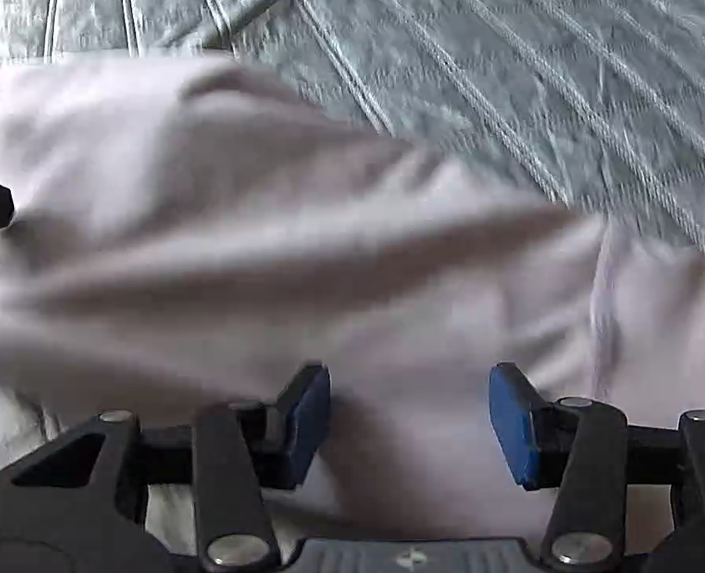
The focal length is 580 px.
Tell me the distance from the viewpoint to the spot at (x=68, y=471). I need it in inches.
Looks like 3.2 in.
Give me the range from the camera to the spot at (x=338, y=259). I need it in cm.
Close to 16.1 cm.
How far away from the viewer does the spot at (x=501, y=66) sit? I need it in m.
It's 0.267 m away.
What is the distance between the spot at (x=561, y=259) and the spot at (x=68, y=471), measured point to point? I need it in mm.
Estimated: 143 mm.
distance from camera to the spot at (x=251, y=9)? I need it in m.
It's 0.289 m away.
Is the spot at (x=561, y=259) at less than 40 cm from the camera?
yes
